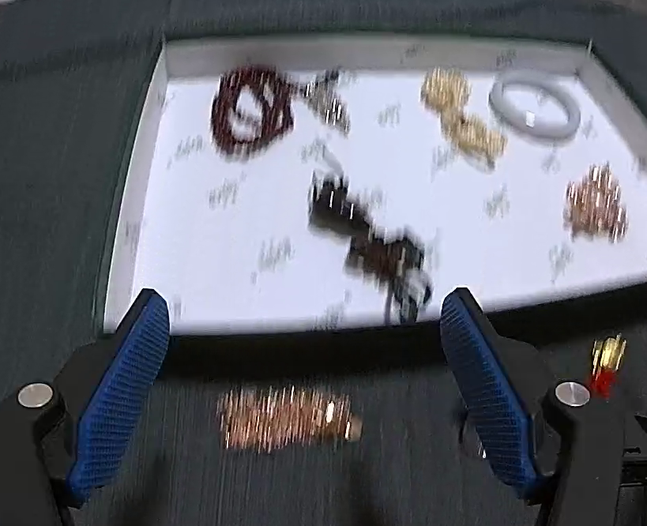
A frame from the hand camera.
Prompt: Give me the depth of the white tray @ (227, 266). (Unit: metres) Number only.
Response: 0.224

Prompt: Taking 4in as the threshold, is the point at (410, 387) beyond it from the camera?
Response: Yes

